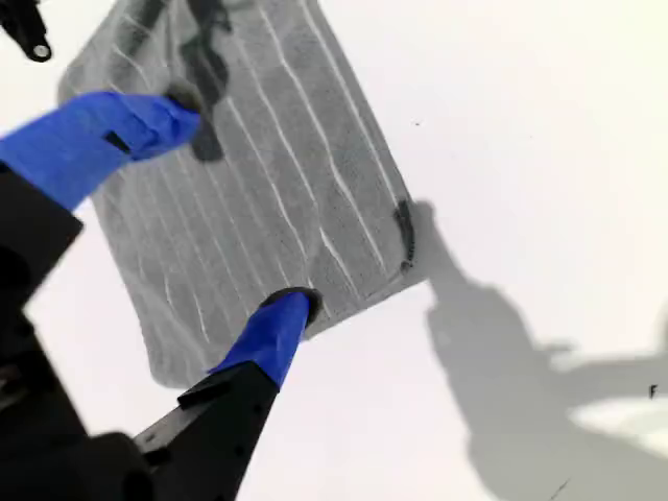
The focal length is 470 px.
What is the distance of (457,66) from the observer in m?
0.210

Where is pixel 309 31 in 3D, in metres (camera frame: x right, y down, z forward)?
(-0.016, -0.121, 0.262)

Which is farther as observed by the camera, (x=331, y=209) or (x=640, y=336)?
(x=331, y=209)

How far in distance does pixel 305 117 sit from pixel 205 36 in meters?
0.108

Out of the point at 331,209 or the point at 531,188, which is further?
the point at 331,209

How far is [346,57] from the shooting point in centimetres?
24.9

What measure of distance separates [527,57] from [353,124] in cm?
9.2

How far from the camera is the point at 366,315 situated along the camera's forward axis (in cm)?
25.8

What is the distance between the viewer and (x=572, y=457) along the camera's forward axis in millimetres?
195

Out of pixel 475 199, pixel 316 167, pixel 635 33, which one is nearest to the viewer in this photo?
pixel 635 33

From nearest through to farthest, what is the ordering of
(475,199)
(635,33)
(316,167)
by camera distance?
(635,33) → (475,199) → (316,167)

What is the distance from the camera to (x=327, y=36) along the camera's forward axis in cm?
25.4

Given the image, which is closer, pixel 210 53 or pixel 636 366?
pixel 636 366

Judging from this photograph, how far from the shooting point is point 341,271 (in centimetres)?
26.6

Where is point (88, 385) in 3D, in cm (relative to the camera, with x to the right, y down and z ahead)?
(-27.7, 15.0, 52.5)

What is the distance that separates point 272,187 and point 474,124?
134 millimetres

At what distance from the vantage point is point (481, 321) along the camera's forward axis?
21.7 cm

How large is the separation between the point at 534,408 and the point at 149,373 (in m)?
0.343

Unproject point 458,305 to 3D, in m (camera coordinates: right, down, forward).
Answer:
(0.057, 0.026, 0.223)

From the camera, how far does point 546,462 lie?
0.203 metres

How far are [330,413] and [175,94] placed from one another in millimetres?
251

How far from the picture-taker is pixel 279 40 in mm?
277

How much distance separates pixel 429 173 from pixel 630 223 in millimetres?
86
